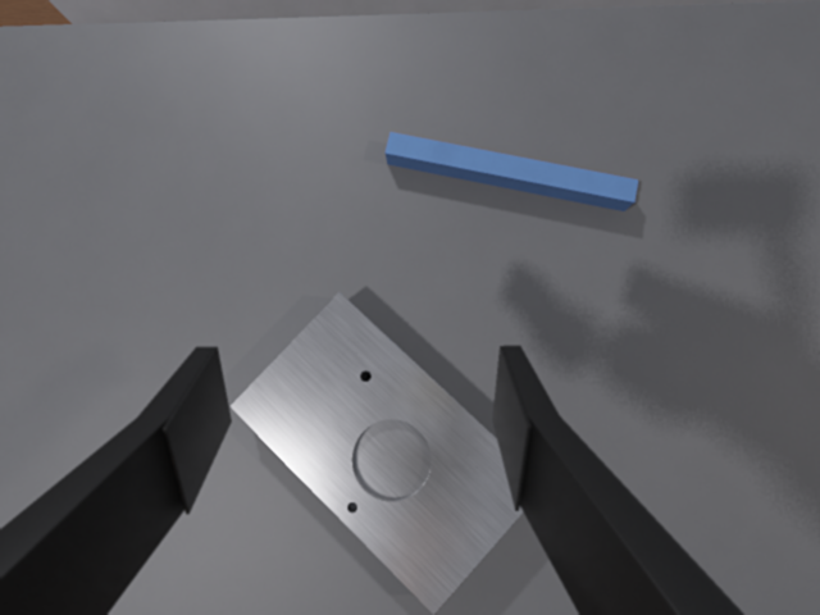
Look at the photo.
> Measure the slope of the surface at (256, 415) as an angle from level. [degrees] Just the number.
0
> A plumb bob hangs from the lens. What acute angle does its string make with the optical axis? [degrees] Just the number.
10
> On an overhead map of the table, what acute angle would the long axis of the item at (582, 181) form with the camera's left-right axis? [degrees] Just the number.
13
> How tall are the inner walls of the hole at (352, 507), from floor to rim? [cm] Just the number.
1
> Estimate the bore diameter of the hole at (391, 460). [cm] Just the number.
5
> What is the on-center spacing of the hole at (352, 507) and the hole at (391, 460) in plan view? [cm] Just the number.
4
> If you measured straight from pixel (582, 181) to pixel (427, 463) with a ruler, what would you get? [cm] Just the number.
22
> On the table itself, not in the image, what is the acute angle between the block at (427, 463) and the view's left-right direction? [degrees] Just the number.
43
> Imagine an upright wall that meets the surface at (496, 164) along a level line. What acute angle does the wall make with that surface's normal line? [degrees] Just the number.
0
